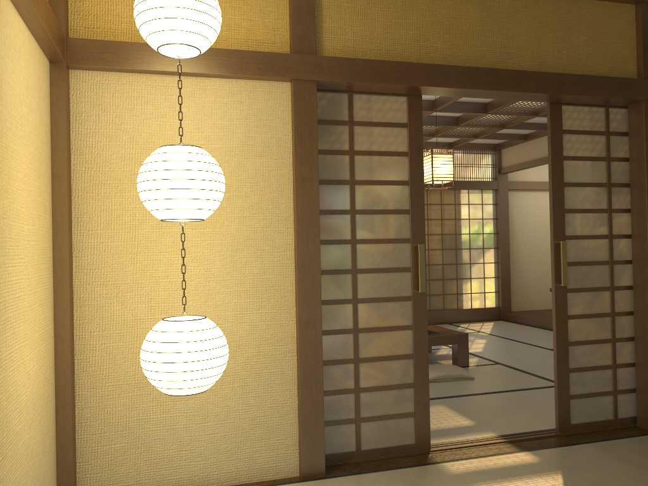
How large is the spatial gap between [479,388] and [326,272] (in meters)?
2.39

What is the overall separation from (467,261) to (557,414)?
5.80m

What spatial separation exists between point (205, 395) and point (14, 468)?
3.66ft

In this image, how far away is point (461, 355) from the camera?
5.88 metres

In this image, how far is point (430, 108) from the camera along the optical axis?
6.74 m

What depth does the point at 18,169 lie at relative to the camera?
2.15 meters

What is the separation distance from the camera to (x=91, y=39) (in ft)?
9.34

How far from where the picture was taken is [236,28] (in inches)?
123

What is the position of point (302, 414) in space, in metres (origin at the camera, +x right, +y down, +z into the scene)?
(-0.12, 0.95, 3.12)

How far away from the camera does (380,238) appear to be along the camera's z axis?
136 inches

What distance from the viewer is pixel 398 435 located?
11.4 ft

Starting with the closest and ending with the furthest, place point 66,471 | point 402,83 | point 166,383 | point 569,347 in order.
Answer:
point 166,383 → point 66,471 → point 402,83 → point 569,347

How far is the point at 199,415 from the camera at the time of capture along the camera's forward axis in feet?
9.92

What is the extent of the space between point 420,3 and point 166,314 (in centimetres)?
236

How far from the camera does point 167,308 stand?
2.99 metres

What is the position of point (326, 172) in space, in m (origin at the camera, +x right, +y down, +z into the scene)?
(0.02, -0.42, 3.37)

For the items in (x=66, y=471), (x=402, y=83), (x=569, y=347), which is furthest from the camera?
(x=569, y=347)

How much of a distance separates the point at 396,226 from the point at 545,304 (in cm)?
728

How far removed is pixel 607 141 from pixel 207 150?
2.75m

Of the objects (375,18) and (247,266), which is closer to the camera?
(247,266)

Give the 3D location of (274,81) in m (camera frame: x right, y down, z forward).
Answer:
(-0.28, -0.91, 3.17)

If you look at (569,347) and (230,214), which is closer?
(230,214)
